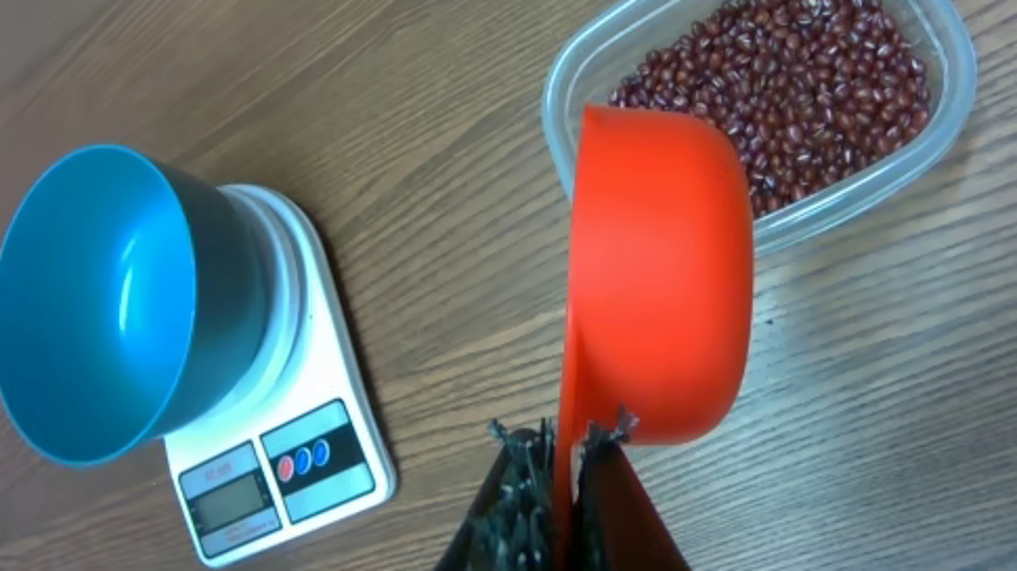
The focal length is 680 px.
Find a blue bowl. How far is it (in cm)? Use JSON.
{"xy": [131, 297], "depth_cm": 42.5}
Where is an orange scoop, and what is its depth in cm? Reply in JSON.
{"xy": [690, 301], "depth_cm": 9.4}
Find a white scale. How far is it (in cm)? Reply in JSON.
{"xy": [279, 460], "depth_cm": 39.6}
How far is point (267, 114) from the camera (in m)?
0.461
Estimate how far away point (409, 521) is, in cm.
38.1
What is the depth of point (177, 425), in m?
0.349
